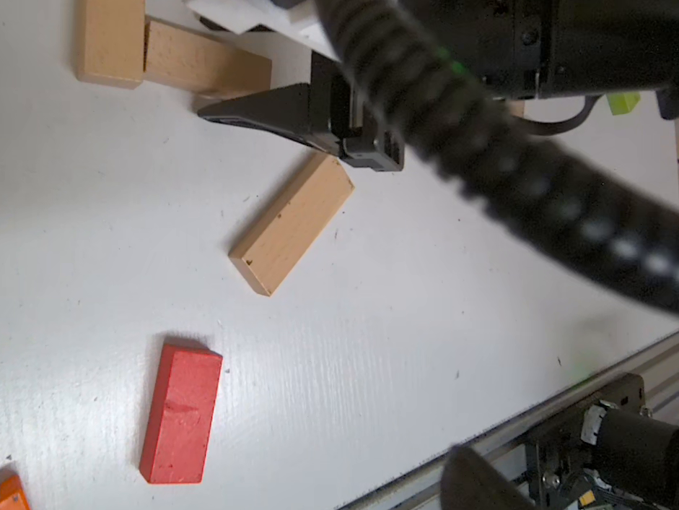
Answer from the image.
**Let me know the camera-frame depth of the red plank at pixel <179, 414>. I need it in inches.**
I'd say 9.3 inches.

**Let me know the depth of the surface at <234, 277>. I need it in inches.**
I'd say 10.6 inches.

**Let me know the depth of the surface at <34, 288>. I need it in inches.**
I'd say 7.7 inches.

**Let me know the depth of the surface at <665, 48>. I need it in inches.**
I'd say 7.8 inches.

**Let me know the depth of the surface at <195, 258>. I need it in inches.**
I'd say 9.9 inches.

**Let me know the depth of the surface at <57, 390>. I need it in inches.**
I'd say 8.1 inches.

